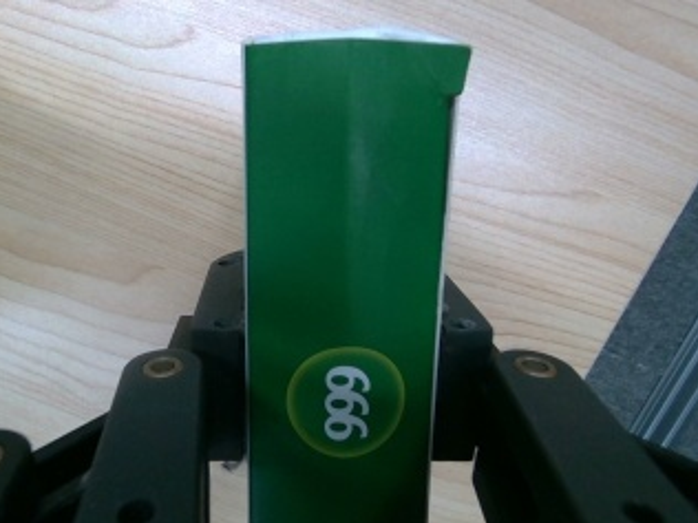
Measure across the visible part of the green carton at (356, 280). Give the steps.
Real size: about 2.9 cm
Edge pixels: (248, 280), (440, 280)
Size in pixels = 440 - 248 = 192 px
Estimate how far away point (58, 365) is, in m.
0.221
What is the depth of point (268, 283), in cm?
7.3
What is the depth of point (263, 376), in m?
0.076
